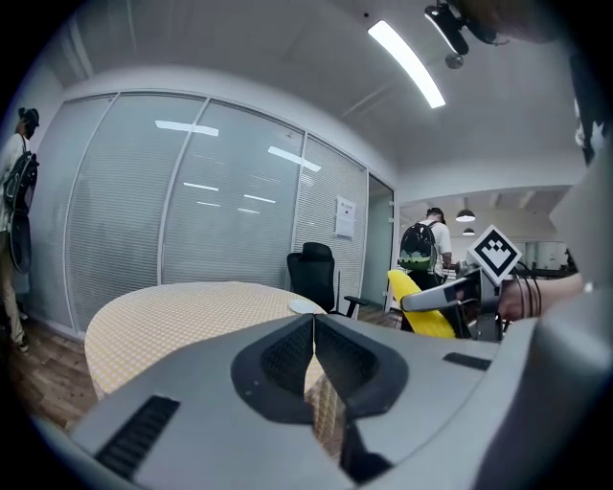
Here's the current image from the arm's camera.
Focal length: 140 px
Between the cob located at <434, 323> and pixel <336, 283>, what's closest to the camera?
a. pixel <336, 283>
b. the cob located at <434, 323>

b

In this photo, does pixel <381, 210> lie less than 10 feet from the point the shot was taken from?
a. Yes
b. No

a

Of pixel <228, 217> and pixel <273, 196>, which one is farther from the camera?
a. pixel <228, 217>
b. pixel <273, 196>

b

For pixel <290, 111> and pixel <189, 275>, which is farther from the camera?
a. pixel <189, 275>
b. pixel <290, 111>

b

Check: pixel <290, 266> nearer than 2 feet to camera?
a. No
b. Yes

a

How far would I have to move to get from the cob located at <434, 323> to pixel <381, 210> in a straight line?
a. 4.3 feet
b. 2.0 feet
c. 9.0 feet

c

